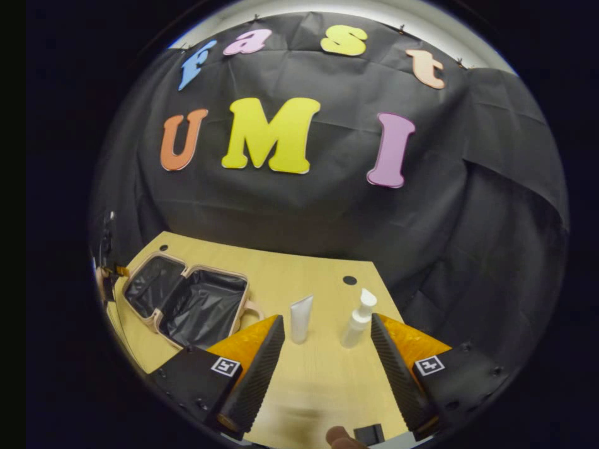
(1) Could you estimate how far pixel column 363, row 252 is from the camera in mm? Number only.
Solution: 843
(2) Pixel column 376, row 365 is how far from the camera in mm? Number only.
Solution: 375
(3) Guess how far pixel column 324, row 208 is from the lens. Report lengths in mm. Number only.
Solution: 780
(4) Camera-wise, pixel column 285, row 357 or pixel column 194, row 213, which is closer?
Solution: pixel column 285, row 357
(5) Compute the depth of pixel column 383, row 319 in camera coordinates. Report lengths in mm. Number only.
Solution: 121
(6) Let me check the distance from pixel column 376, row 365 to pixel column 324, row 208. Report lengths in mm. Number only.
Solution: 627
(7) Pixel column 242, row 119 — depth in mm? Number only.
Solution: 675
